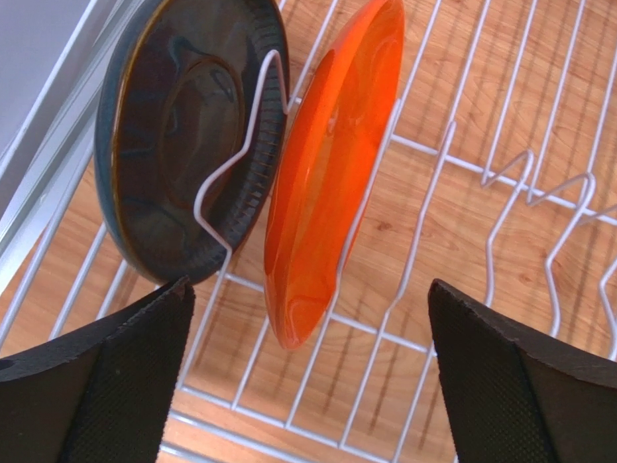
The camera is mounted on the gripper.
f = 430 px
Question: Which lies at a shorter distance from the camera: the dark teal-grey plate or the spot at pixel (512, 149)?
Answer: It's the dark teal-grey plate.

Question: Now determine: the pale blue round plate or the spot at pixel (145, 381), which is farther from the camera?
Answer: There isn't a pale blue round plate in this view.

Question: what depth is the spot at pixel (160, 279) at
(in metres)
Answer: It's roughly 0.176m from the lens.

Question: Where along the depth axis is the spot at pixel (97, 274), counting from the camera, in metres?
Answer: The camera is 0.246m from the spot at pixel (97, 274).

